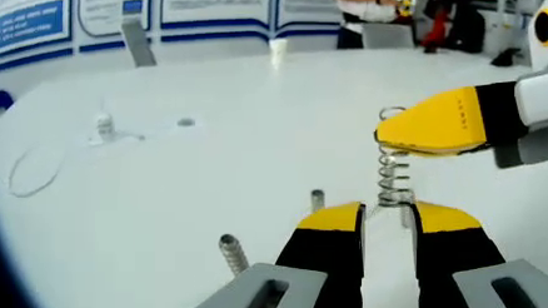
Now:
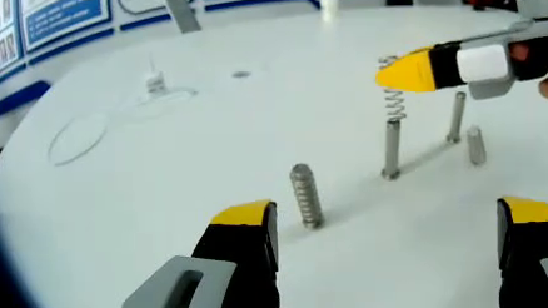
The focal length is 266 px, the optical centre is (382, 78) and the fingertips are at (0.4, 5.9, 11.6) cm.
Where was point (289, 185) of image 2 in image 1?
[220, 253]
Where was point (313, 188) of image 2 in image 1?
[241, 255]
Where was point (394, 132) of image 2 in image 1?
[319, 201]
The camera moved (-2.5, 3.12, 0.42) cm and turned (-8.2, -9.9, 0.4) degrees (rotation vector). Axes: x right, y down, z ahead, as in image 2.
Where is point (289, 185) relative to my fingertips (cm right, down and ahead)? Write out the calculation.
Match in image 1: (220, 253)
Lens distortion: too large to triangulate
Estimated depth ≈ 21.1 cm
Right of the camera ≈ -8.2 cm
Down from the camera ≈ 9.5 cm
From the fingertips = (right, down, depth) − fingertips = (-8.2, 9.5, 21.1) − (0.4, 5.9, 11.6) = (-8.6, 3.6, 9.5) cm
Between the fingers? no
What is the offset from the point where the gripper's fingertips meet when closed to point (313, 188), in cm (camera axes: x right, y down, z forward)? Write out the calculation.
Match in image 1: (241, 255)
Lens distortion: too large to triangulate
Estimated depth ≈ 16.1 cm
Right of the camera ≈ -4.6 cm
Down from the camera ≈ 7.3 cm
From the fingertips = (right, down, depth) − fingertips = (-4.6, 7.3, 16.1) − (0.4, 5.9, 11.6) = (-5.0, 1.4, 4.5) cm
Between the fingers? no
